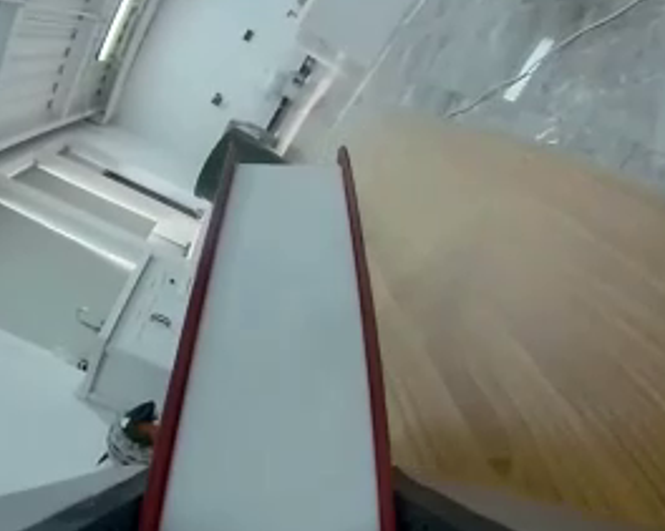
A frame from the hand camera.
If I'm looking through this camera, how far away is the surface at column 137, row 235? 3.51 m
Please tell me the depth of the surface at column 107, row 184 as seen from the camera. 4.13 m
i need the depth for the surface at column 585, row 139 0.79 m
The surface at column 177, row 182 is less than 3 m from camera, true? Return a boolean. False
